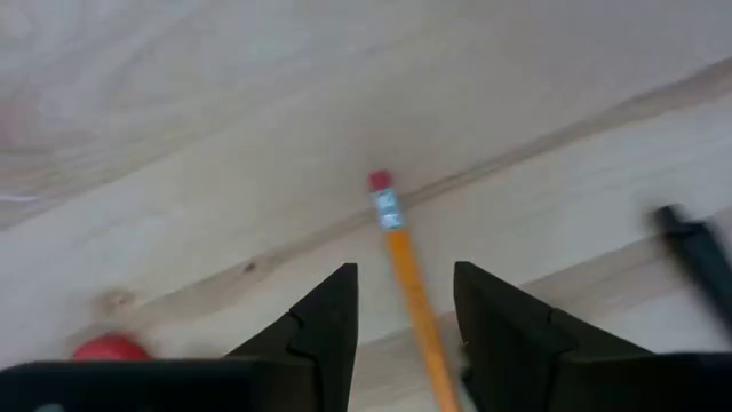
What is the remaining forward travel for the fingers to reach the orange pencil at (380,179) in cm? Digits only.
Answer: 2.9
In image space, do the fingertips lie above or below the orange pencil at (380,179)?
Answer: below
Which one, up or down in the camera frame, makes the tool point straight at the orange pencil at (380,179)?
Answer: up
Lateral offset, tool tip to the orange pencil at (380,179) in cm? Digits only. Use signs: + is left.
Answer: 0.6
